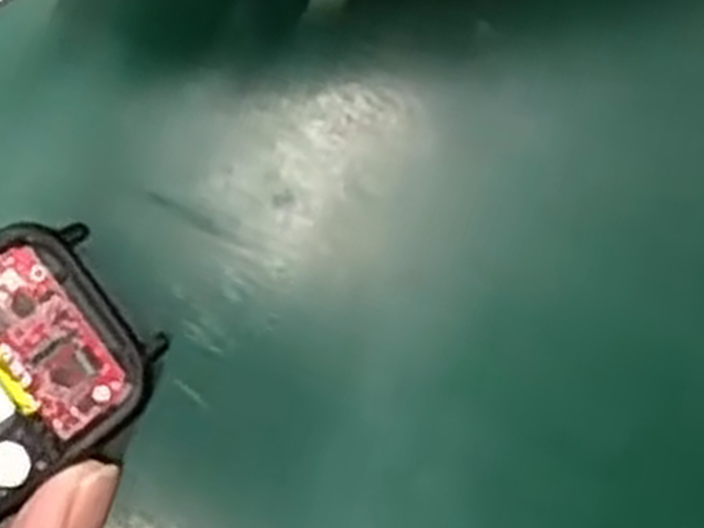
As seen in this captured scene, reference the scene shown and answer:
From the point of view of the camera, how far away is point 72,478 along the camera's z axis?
0.20 m

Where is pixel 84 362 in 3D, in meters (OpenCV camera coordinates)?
(-0.043, 0.016, 0.208)

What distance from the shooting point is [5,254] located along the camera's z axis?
20.9 centimetres

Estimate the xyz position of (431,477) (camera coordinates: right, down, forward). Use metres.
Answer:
(0.012, 0.035, 0.224)

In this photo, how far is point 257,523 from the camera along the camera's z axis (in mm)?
220

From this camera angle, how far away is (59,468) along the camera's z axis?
0.20 meters

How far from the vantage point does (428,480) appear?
22.4cm

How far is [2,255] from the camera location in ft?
0.69

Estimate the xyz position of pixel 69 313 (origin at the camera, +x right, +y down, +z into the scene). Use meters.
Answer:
(-0.045, 0.008, 0.209)

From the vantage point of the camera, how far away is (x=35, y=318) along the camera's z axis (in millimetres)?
208

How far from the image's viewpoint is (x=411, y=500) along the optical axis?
222 mm

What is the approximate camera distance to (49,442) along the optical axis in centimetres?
20.7
